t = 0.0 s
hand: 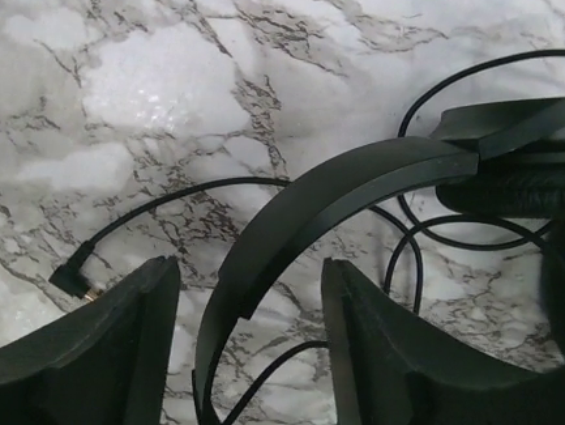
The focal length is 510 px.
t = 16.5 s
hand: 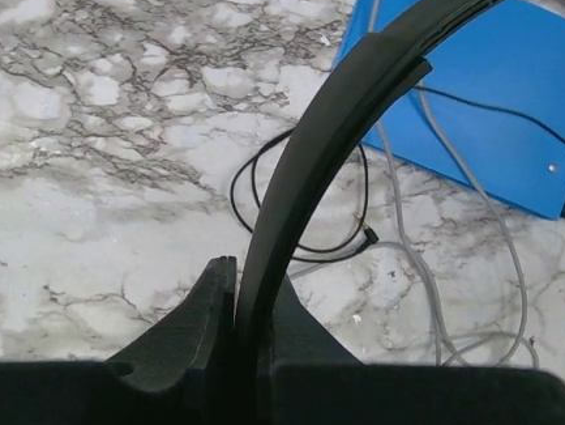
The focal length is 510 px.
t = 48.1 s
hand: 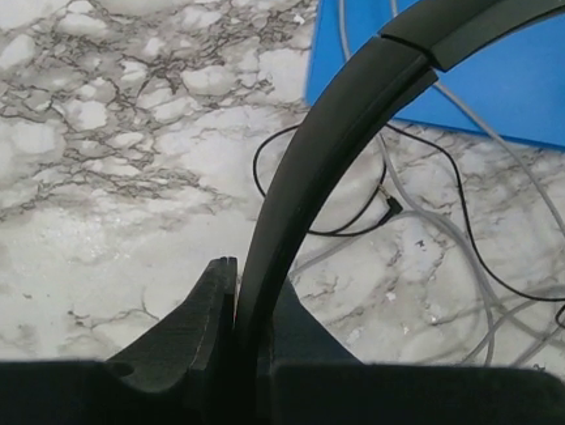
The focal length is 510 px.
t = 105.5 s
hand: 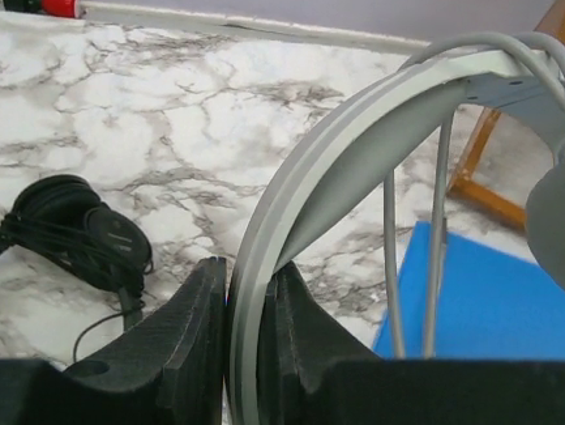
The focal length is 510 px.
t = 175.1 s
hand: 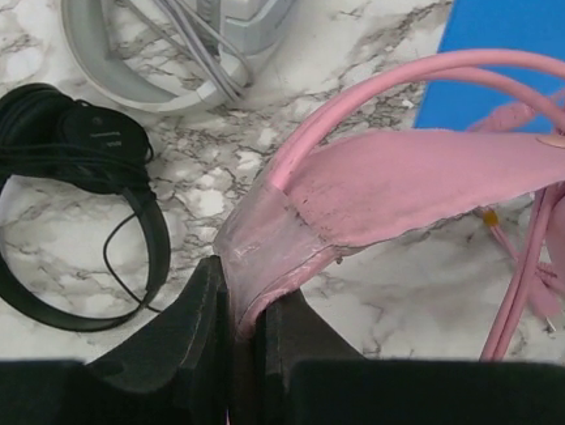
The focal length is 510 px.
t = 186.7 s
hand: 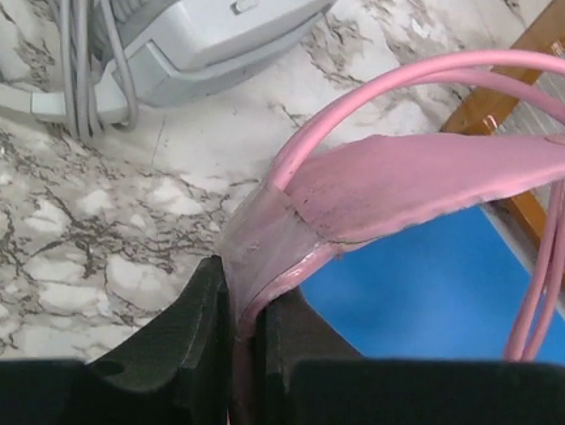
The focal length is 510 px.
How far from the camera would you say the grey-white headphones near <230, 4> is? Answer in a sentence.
It's 18.7 cm away.
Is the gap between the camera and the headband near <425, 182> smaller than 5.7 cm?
No
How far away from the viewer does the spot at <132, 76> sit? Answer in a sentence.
That's 20.3 cm.
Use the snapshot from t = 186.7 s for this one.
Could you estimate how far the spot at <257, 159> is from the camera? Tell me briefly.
Somewhere near 29.5 cm.
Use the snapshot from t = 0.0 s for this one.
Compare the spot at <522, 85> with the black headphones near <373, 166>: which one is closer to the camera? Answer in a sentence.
The black headphones near <373, 166> are closest.
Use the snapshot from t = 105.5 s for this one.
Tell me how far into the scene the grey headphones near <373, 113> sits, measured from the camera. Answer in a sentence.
The grey headphones near <373, 113> sit about 12.9 cm away.
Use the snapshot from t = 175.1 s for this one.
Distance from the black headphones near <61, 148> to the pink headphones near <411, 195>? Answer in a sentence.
It comes to 29.8 cm.
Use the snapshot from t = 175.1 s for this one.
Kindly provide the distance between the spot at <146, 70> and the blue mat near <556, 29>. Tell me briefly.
32.4 cm
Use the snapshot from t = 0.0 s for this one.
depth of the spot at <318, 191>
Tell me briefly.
13.5 cm from the camera.
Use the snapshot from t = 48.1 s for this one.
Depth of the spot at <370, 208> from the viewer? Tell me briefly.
Close to 39.3 cm.
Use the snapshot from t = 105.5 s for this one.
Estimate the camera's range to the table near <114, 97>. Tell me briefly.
53.5 cm, roughly.
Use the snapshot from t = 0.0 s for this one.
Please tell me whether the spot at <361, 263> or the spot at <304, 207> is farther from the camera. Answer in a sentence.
The spot at <361, 263> is deeper.
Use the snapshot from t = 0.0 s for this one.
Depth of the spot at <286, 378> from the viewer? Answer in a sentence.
The camera is 20.6 cm from the spot at <286, 378>.
